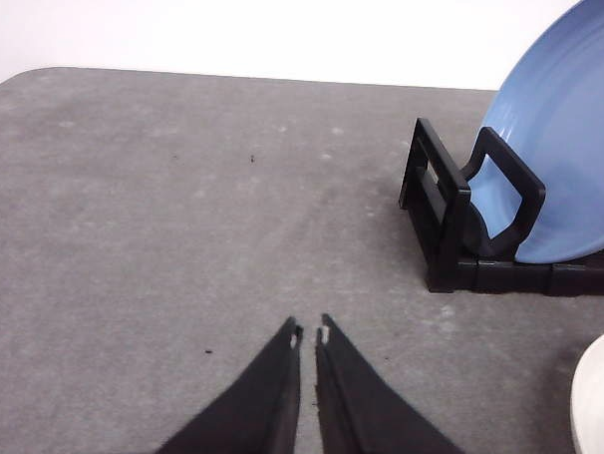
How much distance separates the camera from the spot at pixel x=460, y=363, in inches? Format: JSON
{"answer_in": 10.2}
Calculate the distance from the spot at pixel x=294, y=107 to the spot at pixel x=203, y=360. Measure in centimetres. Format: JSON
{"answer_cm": 42.7}
